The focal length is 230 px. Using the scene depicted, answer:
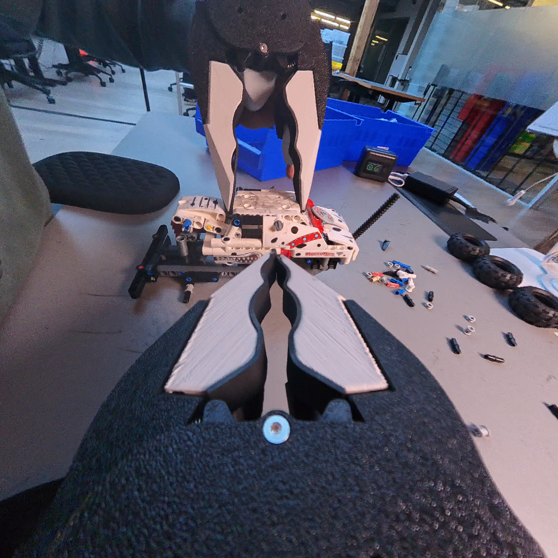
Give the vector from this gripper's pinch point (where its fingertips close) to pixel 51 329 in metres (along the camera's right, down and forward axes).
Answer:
(-0.171, 0.053, 0.024)

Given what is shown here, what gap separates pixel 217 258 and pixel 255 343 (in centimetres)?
12.8

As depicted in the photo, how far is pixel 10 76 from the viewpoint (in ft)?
7.981

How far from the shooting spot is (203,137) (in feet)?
1.794

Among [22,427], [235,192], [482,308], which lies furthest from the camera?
[482,308]

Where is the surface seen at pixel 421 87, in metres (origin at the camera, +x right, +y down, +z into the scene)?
(2.852, -3.833, 4.674)

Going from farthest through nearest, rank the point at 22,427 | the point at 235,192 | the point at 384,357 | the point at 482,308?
the point at 482,308 > the point at 235,192 > the point at 22,427 > the point at 384,357

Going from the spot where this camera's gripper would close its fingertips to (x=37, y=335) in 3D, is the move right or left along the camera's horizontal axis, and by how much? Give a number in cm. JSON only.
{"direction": "left", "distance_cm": 17.7}

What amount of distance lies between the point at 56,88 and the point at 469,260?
455.9 cm

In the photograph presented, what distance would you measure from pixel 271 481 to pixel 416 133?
80.2 centimetres

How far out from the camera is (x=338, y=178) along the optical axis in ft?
1.704

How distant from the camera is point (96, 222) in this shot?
270 mm

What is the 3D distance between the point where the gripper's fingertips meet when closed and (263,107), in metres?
0.160

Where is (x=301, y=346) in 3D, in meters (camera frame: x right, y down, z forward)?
(0.007, 0.022, 0.076)

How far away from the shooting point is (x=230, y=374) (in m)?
0.067

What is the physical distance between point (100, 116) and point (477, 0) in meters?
5.937

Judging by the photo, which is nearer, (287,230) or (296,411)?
(296,411)

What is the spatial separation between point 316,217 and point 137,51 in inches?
10.37

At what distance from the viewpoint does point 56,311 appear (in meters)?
0.187

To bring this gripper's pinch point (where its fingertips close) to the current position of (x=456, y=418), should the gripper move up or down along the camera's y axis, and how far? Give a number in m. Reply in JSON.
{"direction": "down", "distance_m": 0.049}

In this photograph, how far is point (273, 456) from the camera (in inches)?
1.89

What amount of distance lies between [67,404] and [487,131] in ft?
18.222

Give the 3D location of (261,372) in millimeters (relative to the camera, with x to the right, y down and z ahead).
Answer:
(-5, 29, 73)

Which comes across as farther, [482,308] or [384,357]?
[482,308]

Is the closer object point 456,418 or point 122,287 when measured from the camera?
point 456,418

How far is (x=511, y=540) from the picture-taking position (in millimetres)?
40

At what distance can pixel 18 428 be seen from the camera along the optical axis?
13.4 centimetres
